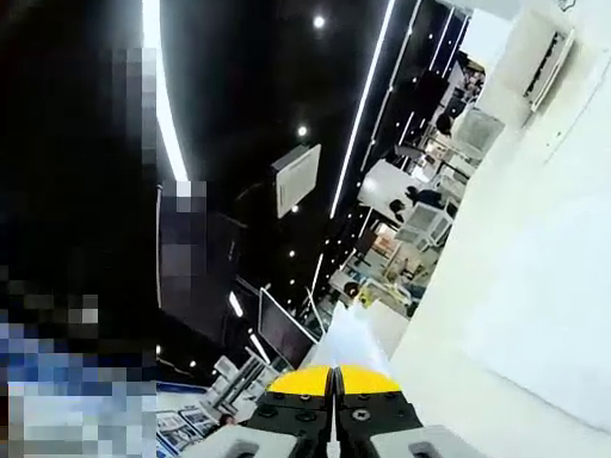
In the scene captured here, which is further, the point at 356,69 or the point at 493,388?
the point at 356,69

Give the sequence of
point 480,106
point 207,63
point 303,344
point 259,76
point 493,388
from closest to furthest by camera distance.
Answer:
point 493,388, point 480,106, point 303,344, point 207,63, point 259,76

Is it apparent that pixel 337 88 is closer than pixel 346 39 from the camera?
No

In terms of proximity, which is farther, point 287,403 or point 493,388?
point 493,388

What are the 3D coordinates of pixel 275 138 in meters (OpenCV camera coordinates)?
(-0.419, -1.195, 3.169)

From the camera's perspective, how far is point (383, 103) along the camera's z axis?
4891 mm

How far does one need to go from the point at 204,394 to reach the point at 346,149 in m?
5.695

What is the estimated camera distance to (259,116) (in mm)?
2742

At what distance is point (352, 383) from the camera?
83 millimetres

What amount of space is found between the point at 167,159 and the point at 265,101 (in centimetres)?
145.3

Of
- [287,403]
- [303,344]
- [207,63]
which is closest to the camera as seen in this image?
[287,403]

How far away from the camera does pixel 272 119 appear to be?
2940 millimetres

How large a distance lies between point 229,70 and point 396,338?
287.9 cm

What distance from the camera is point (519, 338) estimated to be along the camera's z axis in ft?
0.471

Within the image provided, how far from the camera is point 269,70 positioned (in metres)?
2.413

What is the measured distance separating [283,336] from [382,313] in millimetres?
1356

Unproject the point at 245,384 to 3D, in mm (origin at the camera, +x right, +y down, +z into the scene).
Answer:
(-1273, 3000, 4151)

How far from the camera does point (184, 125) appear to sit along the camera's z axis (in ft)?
6.728

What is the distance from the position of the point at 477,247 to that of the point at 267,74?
2816 millimetres

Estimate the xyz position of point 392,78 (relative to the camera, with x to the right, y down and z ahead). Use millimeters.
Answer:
(1739, -3325, 4489)

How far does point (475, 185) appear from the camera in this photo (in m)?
0.746

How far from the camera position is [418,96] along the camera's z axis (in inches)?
98.78

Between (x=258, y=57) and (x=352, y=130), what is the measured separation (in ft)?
8.833
